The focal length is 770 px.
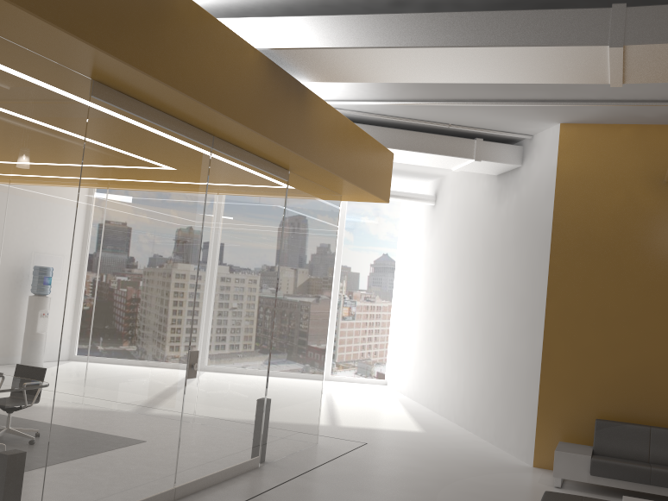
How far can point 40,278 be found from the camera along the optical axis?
5.03m

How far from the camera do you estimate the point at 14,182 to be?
4754mm

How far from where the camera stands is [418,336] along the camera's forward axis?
15627 mm

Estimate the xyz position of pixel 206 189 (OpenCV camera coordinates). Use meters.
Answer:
(-1.15, -0.56, 6.94)

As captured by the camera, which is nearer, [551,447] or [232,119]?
[232,119]

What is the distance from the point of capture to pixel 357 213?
703 inches

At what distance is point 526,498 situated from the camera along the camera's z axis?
8.10 metres

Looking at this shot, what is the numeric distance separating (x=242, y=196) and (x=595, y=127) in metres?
5.02

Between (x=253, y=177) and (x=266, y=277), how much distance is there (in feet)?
3.70

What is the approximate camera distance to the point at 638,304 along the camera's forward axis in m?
9.57

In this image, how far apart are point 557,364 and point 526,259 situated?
162cm

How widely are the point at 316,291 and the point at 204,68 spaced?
4.28 meters

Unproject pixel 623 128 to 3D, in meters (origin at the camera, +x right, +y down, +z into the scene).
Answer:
(3.73, -1.57, 9.82)

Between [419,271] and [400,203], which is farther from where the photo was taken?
[400,203]

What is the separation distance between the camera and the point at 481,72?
6.73 m

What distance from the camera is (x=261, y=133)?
676cm

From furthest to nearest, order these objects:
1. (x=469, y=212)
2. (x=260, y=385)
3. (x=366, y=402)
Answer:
(x=366, y=402), (x=469, y=212), (x=260, y=385)

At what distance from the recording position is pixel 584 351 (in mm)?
9737

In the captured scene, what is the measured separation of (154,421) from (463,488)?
12.0 ft

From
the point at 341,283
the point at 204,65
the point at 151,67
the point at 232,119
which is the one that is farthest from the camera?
the point at 341,283

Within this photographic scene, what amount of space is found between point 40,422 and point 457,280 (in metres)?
9.40

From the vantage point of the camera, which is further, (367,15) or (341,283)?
(341,283)

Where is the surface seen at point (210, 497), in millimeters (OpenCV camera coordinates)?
(-1132, 2256, 7013)
